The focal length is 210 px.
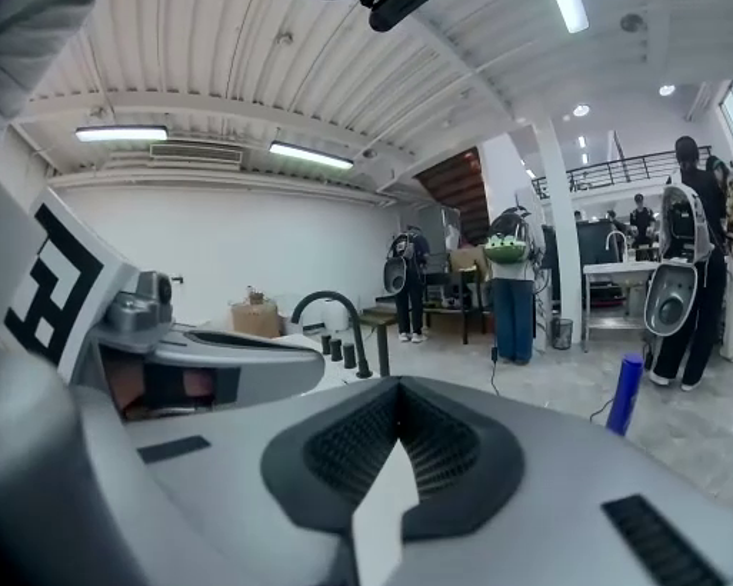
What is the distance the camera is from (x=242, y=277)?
330.9 centimetres

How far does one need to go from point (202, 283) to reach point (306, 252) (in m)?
1.796

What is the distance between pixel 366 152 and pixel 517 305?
2569 millimetres

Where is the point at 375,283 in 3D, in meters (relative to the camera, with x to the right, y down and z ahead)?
(0.186, -0.201, 4.777)

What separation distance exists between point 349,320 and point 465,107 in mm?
3695

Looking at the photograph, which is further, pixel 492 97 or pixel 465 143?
pixel 465 143

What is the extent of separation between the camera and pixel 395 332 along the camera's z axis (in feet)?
10.658

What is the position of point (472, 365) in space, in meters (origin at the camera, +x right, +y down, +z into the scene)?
(0.957, 0.693, 1.827)

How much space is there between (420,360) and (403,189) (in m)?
3.451

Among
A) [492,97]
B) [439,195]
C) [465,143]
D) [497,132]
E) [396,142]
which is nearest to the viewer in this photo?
[492,97]

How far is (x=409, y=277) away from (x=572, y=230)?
1.906 metres

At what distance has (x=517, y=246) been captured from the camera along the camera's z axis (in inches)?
53.04

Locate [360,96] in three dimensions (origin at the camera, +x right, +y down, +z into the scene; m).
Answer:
(-0.141, -2.153, 1.841)

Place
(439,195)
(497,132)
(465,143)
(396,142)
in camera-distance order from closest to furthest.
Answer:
(497,132), (465,143), (396,142), (439,195)

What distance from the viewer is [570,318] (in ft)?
5.454

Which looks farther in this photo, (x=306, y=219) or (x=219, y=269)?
(x=306, y=219)

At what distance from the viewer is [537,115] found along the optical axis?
1.485 meters

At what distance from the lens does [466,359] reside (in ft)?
6.410

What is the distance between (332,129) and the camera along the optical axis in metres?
2.309

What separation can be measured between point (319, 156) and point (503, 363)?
10.416 ft

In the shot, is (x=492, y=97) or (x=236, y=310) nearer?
(x=492, y=97)

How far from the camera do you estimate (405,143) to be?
9.212 feet

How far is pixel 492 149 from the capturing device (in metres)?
2.456
